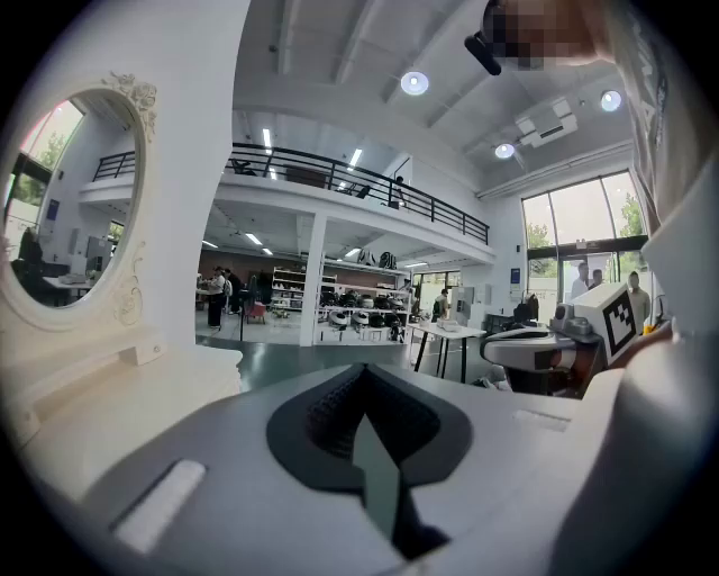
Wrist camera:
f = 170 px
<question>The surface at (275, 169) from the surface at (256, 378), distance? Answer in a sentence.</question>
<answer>It comes to 3.41 m.</answer>
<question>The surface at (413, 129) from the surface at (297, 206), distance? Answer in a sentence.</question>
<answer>It comes to 3.80 m.</answer>
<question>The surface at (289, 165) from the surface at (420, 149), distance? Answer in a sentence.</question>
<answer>It comes to 3.46 m.</answer>
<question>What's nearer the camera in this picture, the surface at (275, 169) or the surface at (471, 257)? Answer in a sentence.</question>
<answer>The surface at (275, 169) is closest.</answer>
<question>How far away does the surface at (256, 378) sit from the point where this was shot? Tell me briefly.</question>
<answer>Roughly 1.51 m.</answer>
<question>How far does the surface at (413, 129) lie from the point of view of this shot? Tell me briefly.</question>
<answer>Looks like 3.45 m.</answer>
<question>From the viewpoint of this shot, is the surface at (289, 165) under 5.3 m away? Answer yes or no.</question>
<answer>Yes.</answer>
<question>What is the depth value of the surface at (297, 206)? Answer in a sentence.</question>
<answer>That's 2.59 m.</answer>
